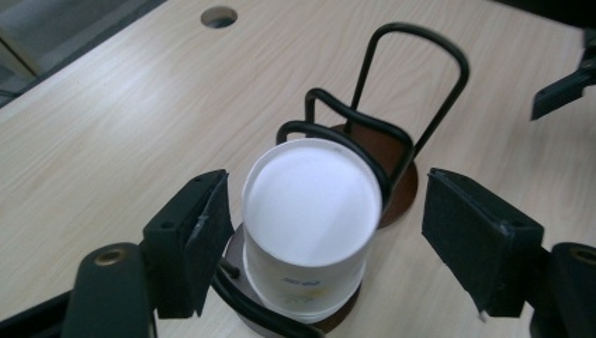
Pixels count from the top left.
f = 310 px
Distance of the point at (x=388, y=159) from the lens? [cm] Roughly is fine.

28 cm

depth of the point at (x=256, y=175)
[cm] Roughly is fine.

14 cm

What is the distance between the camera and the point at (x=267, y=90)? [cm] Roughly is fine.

34 cm

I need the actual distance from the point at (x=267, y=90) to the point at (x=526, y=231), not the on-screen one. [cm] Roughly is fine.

30 cm

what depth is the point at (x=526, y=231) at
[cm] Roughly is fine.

6 cm

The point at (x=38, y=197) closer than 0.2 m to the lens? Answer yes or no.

no

